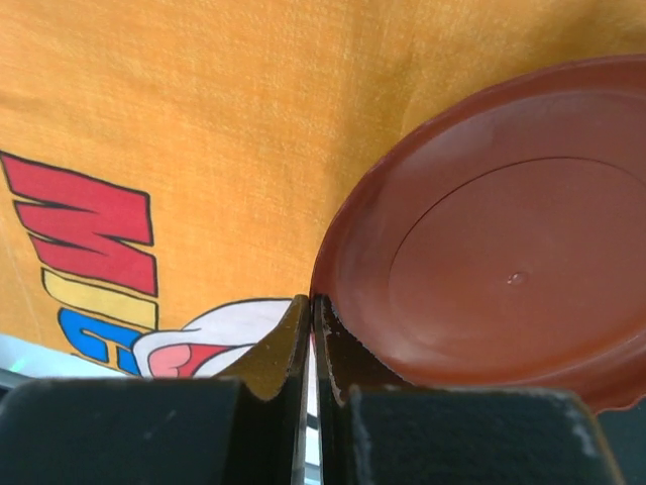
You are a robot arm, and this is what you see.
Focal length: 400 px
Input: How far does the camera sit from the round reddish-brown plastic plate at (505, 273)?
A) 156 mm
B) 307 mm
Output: A) 156 mm
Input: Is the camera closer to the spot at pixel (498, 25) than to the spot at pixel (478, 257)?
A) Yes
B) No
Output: A) Yes
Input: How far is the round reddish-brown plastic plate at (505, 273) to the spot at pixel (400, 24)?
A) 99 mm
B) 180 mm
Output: A) 99 mm
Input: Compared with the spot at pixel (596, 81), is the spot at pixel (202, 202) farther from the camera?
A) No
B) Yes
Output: B) Yes
